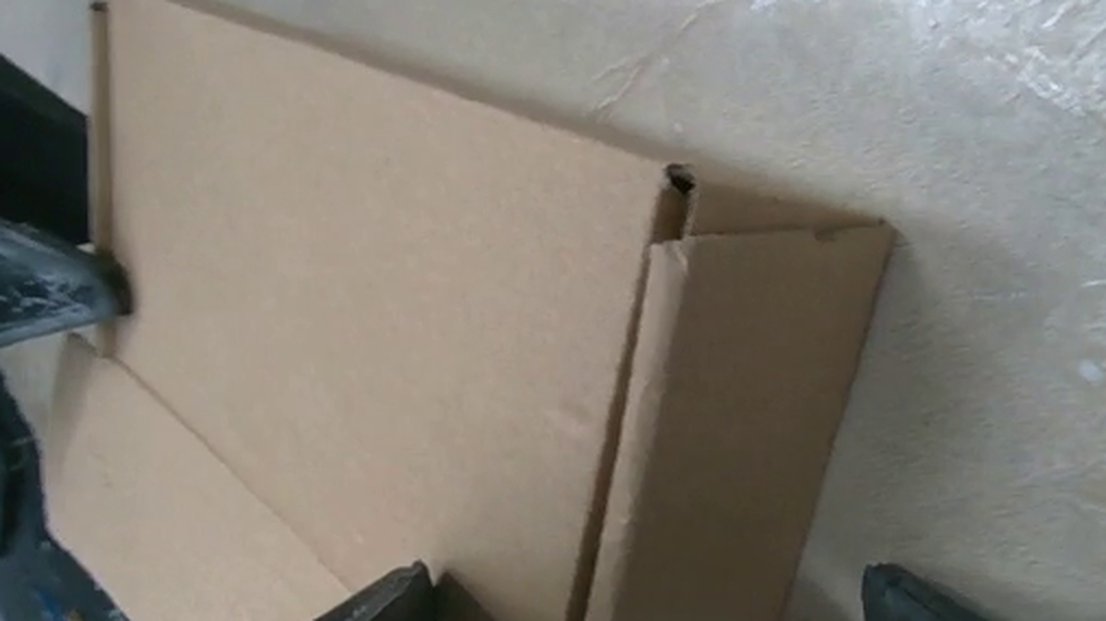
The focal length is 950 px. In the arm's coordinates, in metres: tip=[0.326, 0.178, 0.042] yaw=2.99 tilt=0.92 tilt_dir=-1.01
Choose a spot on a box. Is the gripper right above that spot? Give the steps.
Box: pixel (479, 359)
Where the gripper would land: (650, 561)
Gap right in the image ≈ -0.016 m
Gap up in the image ≈ 0.032 m
Image right, in the arm's axes = (cos(yaw), sin(yaw)) = (cos(2.99), sin(2.99)) = (-0.989, 0.151)
Image up, in the arm's axes = (-sin(yaw), cos(yaw)) = (-0.151, -0.989)
Move = gap right × image right + gap up × image up = -0.016 × (-0.989, 0.151) + 0.032 × (-0.151, -0.989) = (0.011, -0.034) m
New position = tip + move = (0.326, 0.178) + (0.011, -0.034) = (0.337, 0.144) m
Distance to move = √(0.011² + (-0.034)²) = 0.036 m
Lined up (within 0.02 m)? 0.036 ≥ 0.02, so no
